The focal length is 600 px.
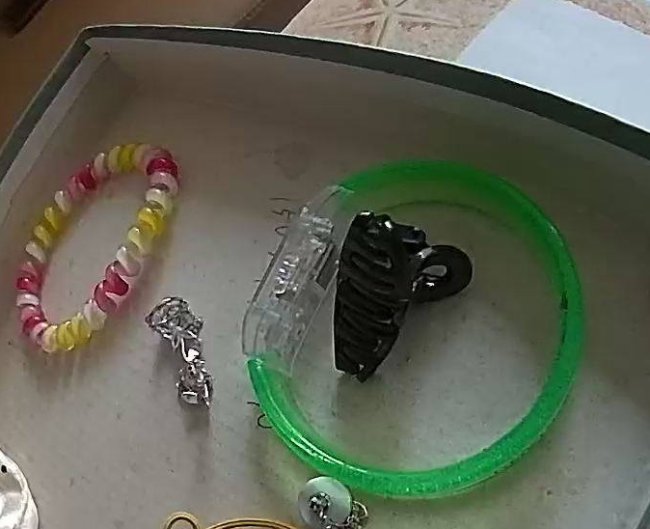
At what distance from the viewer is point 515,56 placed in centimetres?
16.1

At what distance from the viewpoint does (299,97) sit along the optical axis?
158 mm

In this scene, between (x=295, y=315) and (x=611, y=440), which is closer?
(x=611, y=440)

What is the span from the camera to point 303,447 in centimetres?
12.2

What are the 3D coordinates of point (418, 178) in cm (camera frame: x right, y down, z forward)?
(2.1, -2.1, 13.7)

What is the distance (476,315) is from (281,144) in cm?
7.6

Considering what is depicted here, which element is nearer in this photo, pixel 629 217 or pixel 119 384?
pixel 629 217

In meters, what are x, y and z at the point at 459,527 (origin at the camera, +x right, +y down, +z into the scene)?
(0.029, 0.055, 0.114)

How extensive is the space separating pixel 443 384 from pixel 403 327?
16 mm

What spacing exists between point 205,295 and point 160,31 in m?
0.08

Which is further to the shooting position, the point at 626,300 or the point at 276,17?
the point at 276,17

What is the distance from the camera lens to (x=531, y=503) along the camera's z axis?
0.365ft

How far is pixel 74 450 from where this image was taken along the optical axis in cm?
16.0

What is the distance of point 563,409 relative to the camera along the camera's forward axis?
4.57 inches

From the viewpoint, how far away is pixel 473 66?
164 millimetres

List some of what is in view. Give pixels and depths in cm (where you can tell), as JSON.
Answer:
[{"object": "green bangle", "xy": [554, 295]}, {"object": "white bead", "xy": [319, 498], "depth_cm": 12.2}]

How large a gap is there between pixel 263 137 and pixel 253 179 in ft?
0.04

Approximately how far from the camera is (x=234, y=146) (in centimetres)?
17.6
